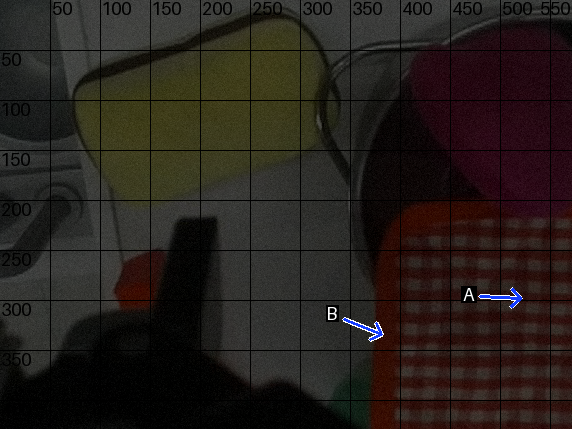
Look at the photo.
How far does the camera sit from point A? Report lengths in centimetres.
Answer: 29.8 centimeters.
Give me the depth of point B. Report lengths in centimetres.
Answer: 30.1 centimeters.
